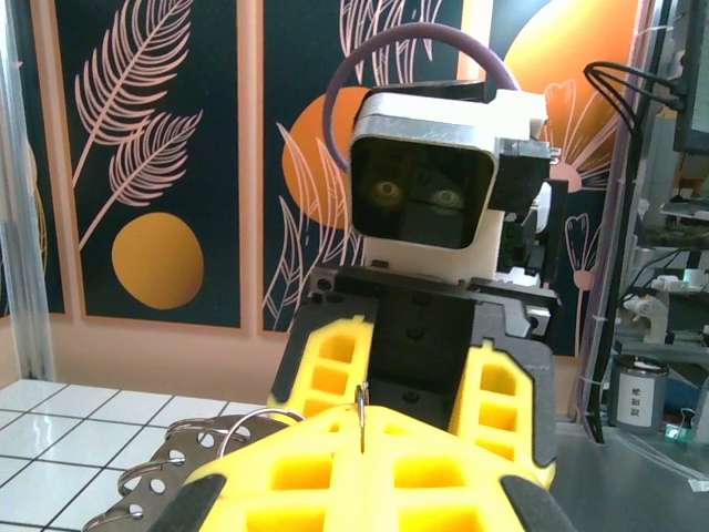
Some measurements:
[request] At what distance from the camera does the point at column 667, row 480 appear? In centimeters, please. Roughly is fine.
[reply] 61cm
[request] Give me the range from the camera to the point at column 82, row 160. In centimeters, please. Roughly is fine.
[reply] 77cm
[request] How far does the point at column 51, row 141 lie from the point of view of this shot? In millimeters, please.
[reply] 769mm
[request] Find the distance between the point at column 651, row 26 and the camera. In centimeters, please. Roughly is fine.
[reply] 58cm
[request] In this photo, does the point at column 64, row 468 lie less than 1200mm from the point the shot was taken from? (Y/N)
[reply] Y
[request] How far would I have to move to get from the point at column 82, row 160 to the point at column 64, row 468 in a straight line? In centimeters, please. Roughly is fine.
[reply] 51cm
